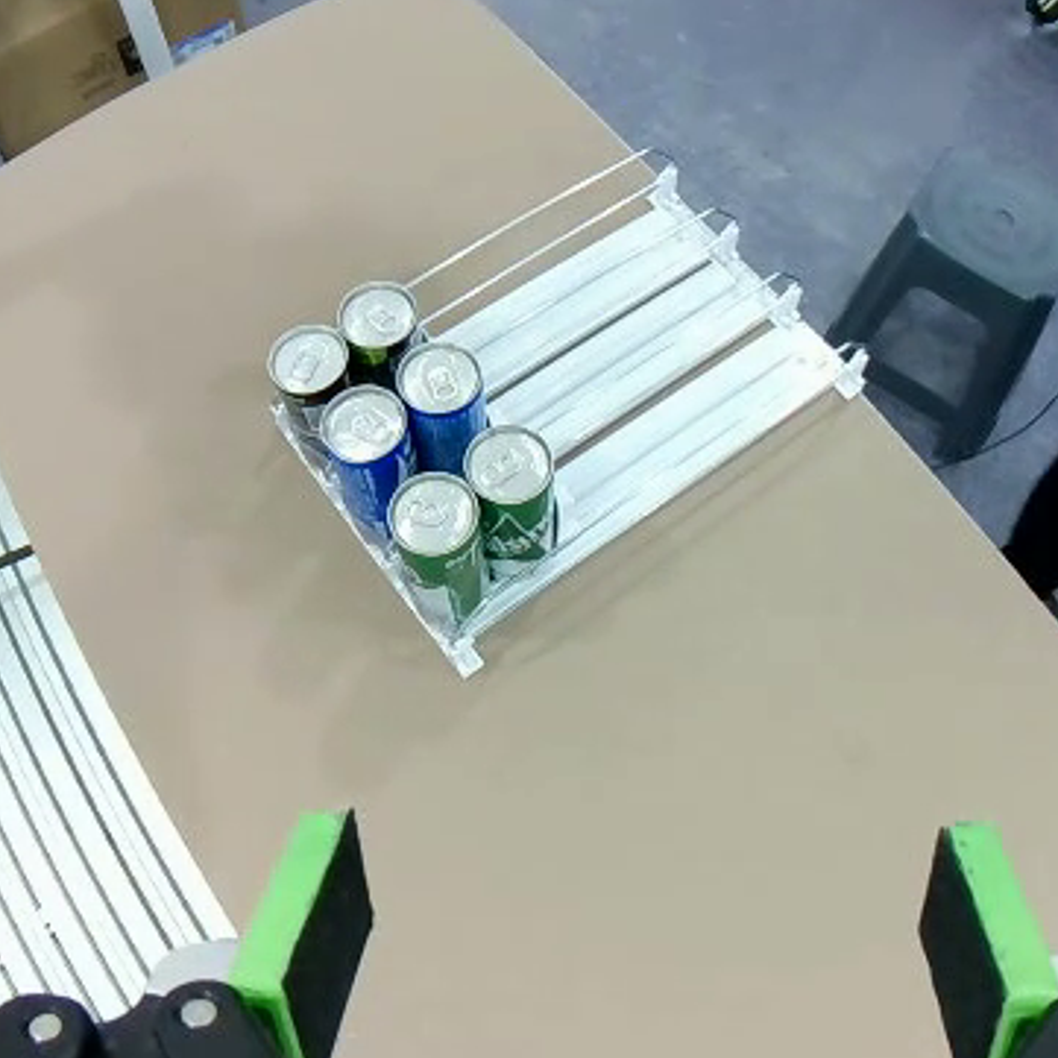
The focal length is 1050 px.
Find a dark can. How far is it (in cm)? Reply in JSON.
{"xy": [376, 315], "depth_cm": 65.6}
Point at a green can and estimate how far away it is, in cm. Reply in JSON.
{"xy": [435, 508], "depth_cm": 58.9}
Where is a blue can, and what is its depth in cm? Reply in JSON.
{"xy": [441, 382], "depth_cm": 62.0}
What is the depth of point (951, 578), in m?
0.745
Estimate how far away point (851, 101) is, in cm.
211.9
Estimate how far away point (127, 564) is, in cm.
71.4
